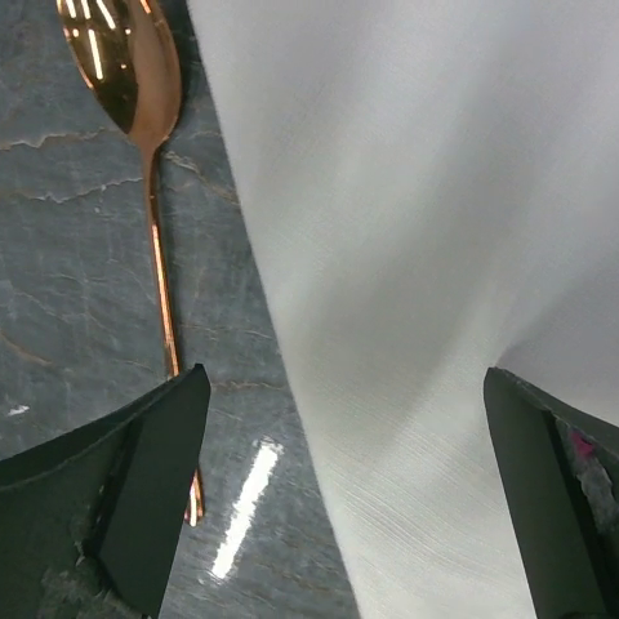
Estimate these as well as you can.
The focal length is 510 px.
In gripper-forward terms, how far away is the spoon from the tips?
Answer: The spoon is 0.070 metres ahead.
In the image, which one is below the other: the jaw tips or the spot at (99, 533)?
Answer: The spot at (99, 533) appears below the jaw tips in the image.
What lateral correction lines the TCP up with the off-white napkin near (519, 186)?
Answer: Close to 0.048 metres right.
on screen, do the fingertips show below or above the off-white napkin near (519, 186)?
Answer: In the image, the fingertips are below the off-white napkin near (519, 186).
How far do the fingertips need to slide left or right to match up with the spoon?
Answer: For the spoon: 0.064 metres left.
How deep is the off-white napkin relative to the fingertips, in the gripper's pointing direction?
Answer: About 0.035 metres, forward only.
